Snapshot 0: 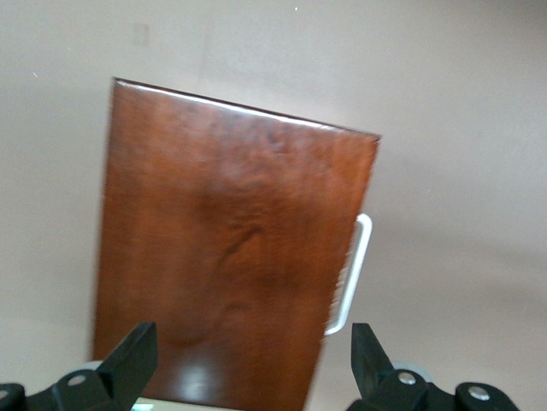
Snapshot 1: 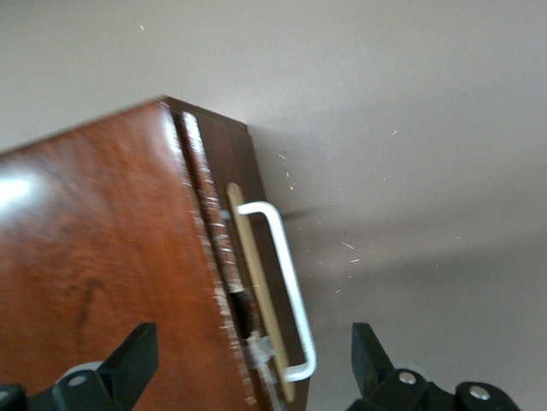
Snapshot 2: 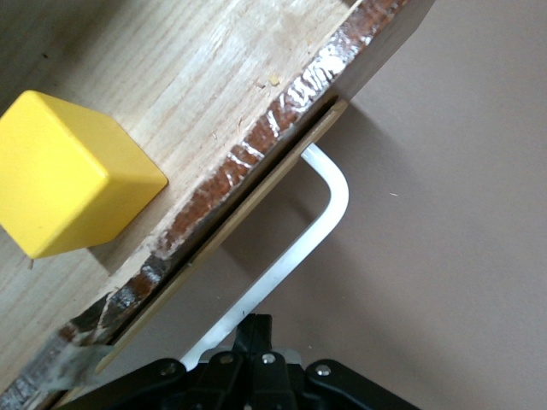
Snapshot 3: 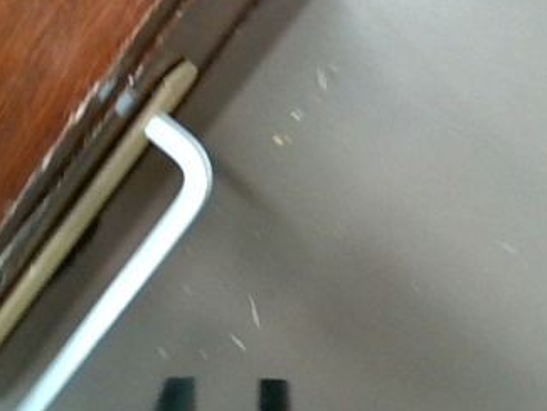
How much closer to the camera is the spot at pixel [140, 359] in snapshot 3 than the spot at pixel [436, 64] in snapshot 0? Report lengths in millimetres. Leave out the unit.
98
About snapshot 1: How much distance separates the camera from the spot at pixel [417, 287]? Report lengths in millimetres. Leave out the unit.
422
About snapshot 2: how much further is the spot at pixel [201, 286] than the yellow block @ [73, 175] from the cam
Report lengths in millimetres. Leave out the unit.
169
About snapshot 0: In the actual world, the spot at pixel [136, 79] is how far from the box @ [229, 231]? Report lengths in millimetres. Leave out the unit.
312
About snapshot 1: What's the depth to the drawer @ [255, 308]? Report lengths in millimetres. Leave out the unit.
267
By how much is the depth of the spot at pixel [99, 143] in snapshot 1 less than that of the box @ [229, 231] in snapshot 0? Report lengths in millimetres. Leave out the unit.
98
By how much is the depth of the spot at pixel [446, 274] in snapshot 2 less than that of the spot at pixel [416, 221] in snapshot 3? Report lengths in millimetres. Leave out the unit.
98
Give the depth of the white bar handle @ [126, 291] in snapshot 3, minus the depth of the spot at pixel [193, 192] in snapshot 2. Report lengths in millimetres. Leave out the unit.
117
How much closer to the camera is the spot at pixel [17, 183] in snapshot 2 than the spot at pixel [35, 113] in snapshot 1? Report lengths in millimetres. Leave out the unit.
338
